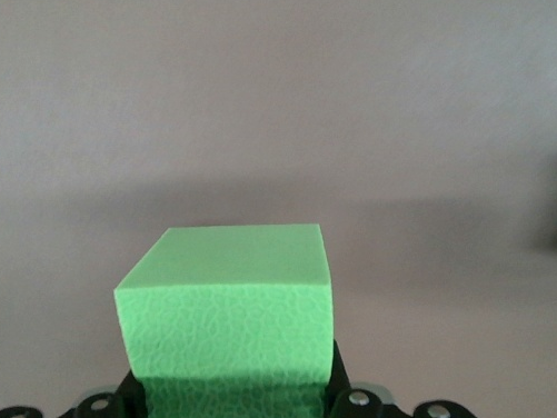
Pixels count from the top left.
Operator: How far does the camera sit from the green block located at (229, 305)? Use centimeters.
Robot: 11.9 cm.
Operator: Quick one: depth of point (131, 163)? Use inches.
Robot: 12.1 in.
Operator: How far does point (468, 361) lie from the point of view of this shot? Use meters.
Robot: 0.295 m.
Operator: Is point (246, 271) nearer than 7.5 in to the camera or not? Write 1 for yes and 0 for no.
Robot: 1
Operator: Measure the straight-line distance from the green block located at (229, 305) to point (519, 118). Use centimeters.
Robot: 23.2 cm.
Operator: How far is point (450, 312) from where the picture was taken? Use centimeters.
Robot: 29.1 cm.
